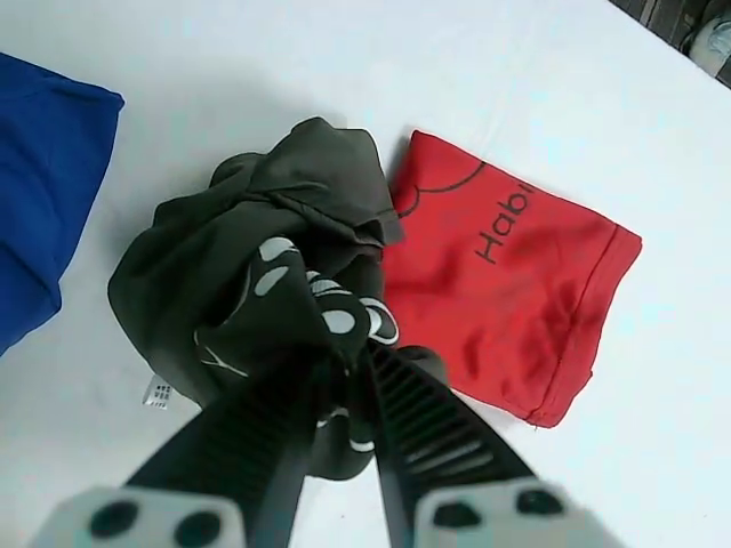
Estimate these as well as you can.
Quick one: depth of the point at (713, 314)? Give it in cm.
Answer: 38.6
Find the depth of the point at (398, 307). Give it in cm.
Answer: 29.5
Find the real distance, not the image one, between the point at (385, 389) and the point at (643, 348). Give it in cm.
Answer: 32.4
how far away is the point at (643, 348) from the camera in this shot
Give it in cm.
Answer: 36.8
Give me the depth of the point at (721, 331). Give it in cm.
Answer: 38.7
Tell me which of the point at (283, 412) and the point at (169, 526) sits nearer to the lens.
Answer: point at (169, 526)
